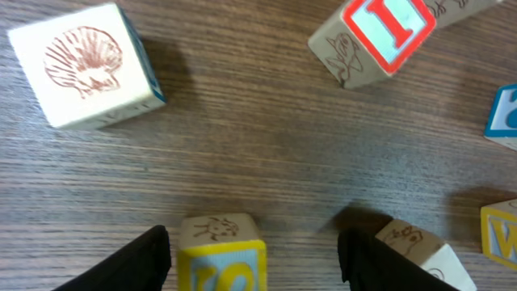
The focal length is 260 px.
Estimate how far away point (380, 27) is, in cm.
9.2
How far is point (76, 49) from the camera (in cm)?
7.5
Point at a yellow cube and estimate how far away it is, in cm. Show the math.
Location: (499, 212)
Edge pixels: (498, 203), (498, 262)
Span in the image = 262 - 203 = 59 px
Real span ≈ 3.2 cm
Distance from the camera = focal length * real span / span in the image = 260 * 3.2 / 59 = 14.1 cm
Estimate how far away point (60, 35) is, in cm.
7.4
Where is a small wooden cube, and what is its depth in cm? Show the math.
Location: (221, 247)
Edge pixels: (178, 252), (265, 252)
Span in the image = 265 - 178 = 87 px
Real span ≈ 2.9 cm
Distance from the camera = focal length * real span / span in the image = 260 * 2.9 / 87 = 8.7 cm
